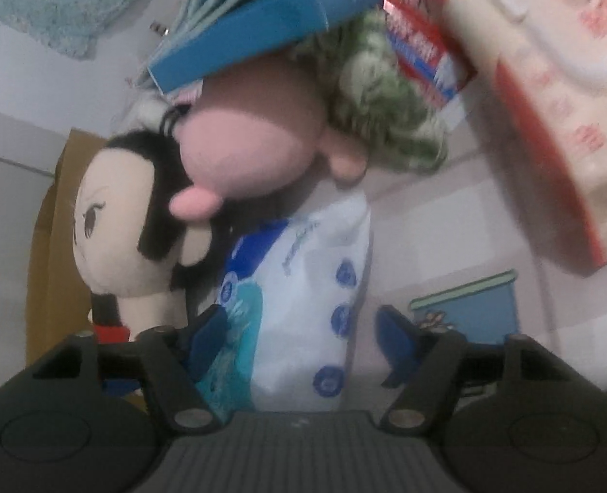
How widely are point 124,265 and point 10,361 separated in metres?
1.239

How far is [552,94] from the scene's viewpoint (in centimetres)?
9.5

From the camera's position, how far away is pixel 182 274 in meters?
0.239

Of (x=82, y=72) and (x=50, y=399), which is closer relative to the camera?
(x=50, y=399)

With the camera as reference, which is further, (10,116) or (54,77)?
(54,77)

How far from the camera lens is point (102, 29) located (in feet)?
4.341

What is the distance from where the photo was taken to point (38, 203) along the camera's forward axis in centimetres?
127.9

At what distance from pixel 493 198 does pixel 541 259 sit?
0.038m

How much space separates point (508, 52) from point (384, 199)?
0.108 meters

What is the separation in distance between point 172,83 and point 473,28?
0.149m

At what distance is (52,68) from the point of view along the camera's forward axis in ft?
4.196

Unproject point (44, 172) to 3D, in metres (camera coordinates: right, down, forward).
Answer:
(-1.179, -0.325, 1.314)

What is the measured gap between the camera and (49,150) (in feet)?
4.032

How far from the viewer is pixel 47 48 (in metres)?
1.270

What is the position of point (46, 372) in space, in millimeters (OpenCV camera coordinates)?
(-60, 30, 65)

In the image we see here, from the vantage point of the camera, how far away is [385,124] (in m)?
0.176

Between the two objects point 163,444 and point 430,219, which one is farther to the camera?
point 430,219

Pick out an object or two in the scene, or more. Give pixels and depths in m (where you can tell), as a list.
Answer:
- cardboard box (53, 242): 0.317 m
- tissue pack (310, 290)
